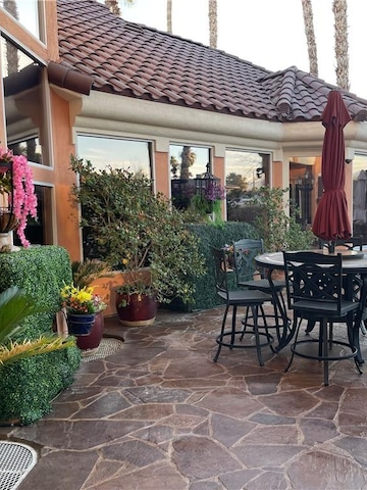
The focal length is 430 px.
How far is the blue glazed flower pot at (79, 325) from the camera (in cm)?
475.0
